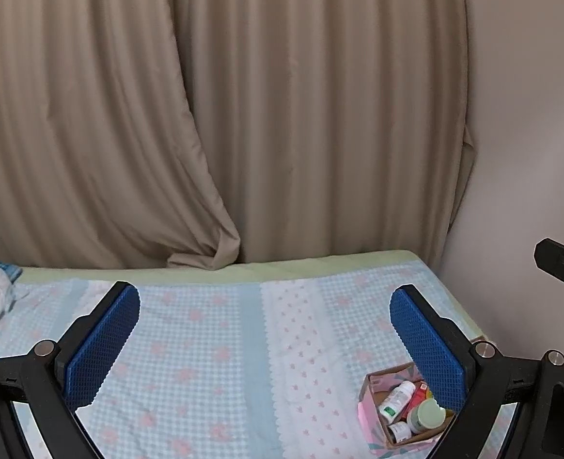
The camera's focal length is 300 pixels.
Question: I'd like the distance from the camera to the surface at (57, 248). I need it in inches.
Answer: 35.8

Question: I'd like the distance from the camera to the surface at (167, 142). I need it in inches.
Answer: 31.1

Question: I'd like the distance from the camera to the surface at (149, 317). I need it in inches.
Answer: 31.7

Question: I'd like the distance from the camera to the surface at (247, 324). I need it in inches.
Answer: 31.8

Question: I'd like the distance from the camera to the surface at (149, 430). I need it in inches.
Answer: 19.5

Question: I'd like the distance from the camera to the surface at (210, 298). I need it in inches.
Answer: 35.1

Question: How far does the camera sit from the surface at (365, 59)? I need it in inches.
Answer: 29.9

Question: How long would a straight line from the surface at (210, 298) to the surface at (57, 248) be? I need it in inches.
Answer: 25.5

